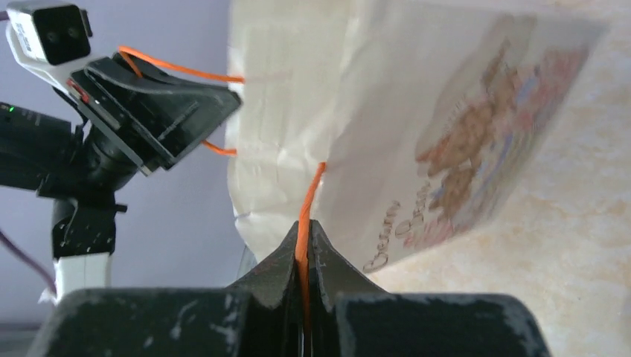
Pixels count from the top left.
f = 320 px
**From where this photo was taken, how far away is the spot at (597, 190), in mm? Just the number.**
397

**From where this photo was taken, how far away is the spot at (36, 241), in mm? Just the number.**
686

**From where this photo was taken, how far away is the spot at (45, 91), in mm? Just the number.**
587

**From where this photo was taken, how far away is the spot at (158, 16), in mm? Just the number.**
658

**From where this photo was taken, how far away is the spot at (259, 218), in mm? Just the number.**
285

